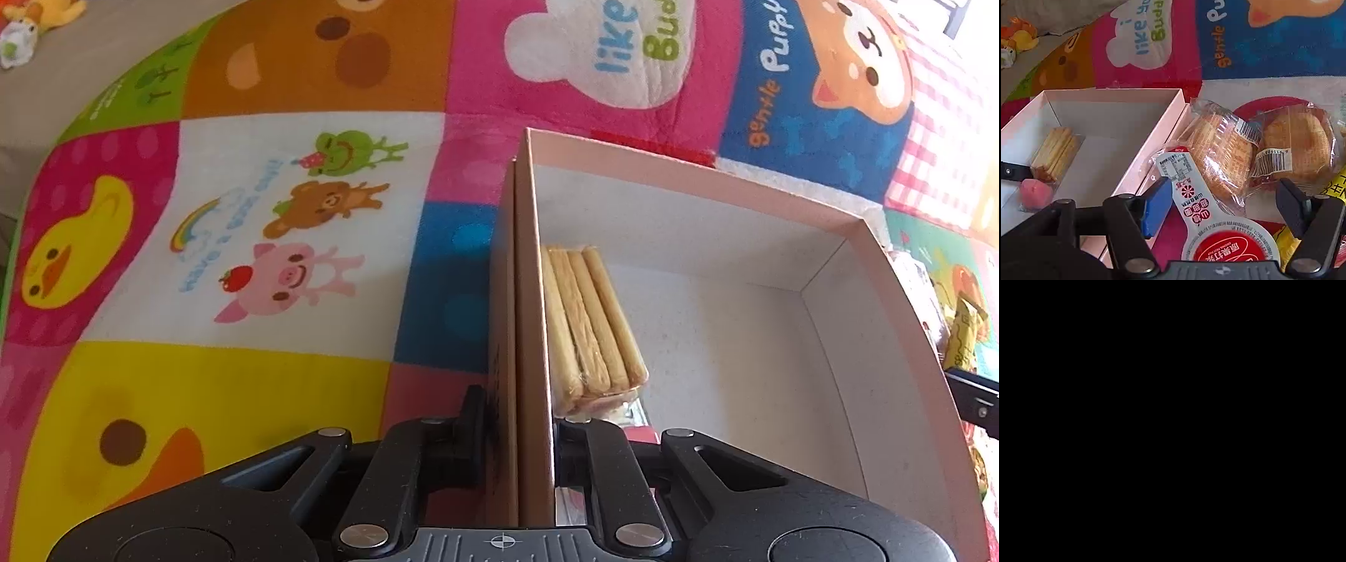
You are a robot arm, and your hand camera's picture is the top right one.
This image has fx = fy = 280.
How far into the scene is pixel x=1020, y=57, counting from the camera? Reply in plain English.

Seen from the camera, pixel x=1020, y=57 lies at a depth of 116.0 cm.

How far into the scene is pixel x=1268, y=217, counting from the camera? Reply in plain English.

Seen from the camera, pixel x=1268, y=217 lies at a depth of 20.5 cm.

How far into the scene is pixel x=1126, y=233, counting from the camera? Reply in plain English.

Seen from the camera, pixel x=1126, y=233 lies at a depth of 7.5 cm.

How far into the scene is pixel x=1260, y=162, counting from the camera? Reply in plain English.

Seen from the camera, pixel x=1260, y=162 lies at a depth of 21.4 cm.

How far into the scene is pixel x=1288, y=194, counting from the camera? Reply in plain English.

Seen from the camera, pixel x=1288, y=194 lies at a depth of 10.4 cm.

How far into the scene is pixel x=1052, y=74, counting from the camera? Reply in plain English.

Seen from the camera, pixel x=1052, y=74 lies at a depth of 50.2 cm.

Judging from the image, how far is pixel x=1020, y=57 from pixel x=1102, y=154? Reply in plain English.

The 3D distance between pixel x=1020, y=57 and pixel x=1102, y=154 comes to 114.7 cm.

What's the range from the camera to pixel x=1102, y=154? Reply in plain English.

The distance from the camera to pixel x=1102, y=154 is 30.2 cm.

